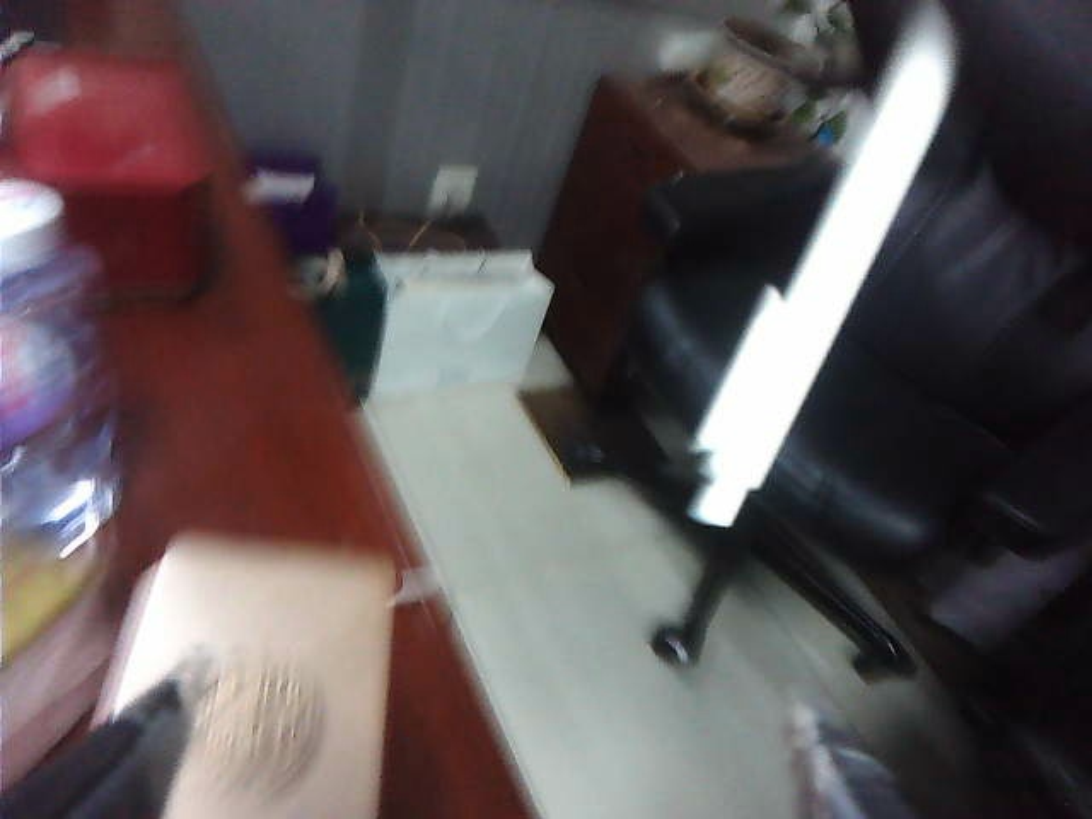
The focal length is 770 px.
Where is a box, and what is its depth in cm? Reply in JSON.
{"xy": [464, 311], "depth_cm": 149.0}
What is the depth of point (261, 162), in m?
1.31
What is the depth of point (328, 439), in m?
0.49
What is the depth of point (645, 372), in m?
1.18
